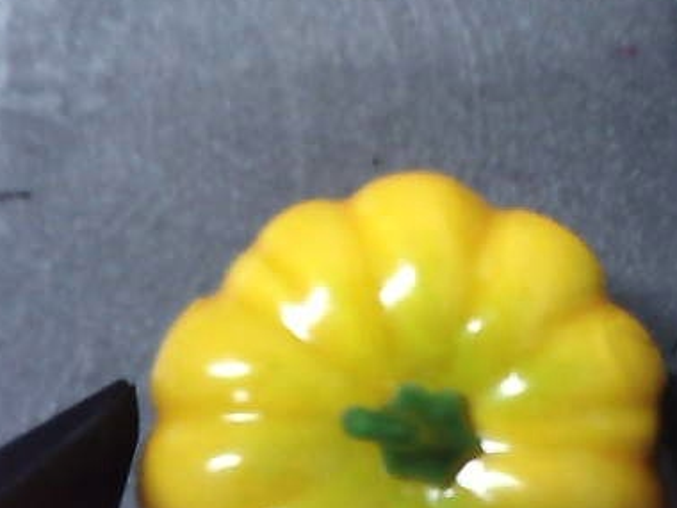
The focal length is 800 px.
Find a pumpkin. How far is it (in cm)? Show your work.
Position in the image: (405, 412)
Edge pixels: (156, 405), (657, 410)
Size in the image = sqrt((657 - 156)**2 + (410 - 405)**2) = 501 px
Physical size ~ 6.9 cm
Depth = focal length * physical size / size in the image = 800 * 6.9 / 501 = 11.0 cm
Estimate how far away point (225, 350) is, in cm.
10.8
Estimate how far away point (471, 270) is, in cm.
11.3
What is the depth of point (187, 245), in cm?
16.8
